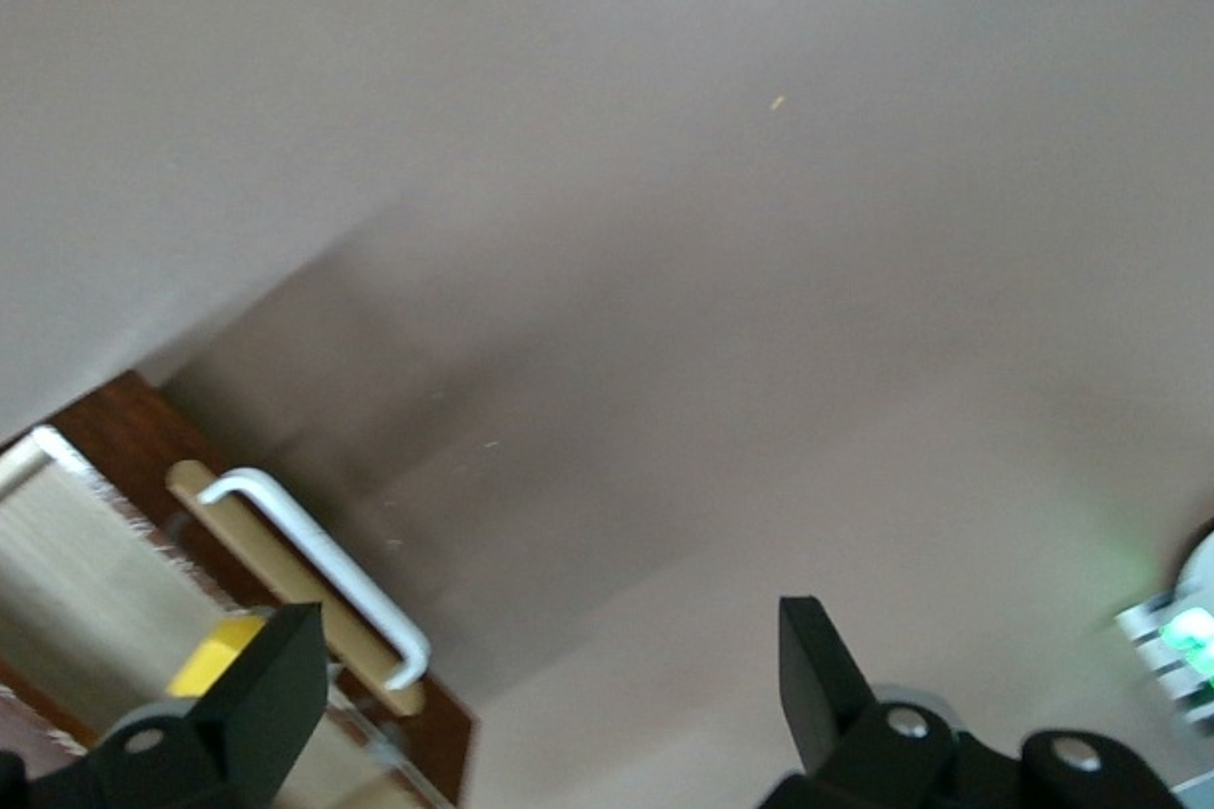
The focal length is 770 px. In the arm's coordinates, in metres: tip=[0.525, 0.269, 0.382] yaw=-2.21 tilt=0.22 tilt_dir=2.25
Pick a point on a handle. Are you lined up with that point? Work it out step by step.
Handle: at (248, 481)
Spot straight below the gripper: (613, 240)
Gap right in the image ≈ -0.198 m
Gap up in the image ≈ -0.100 m
Image right, in the arm's axes = (cos(yaw), sin(yaw)) = (cos(-2.21), sin(-2.21)) = (-0.597, -0.803)
Image up, in the arm's axes = (-sin(yaw), cos(yaw)) = (0.803, -0.597)
Move = gap right × image right + gap up × image up = -0.198 × (-0.597, -0.803) + (-0.100) × (0.803, -0.597) = (0.038, 0.219) m
Target = tip + move = (0.525, 0.269) + (0.038, 0.219) = (0.563, 0.488) m
Length of the move = √(0.038² + 0.219²) = 0.222 m
Lined up (within 0.02 m)? 0.222 ≥ 0.02, so no
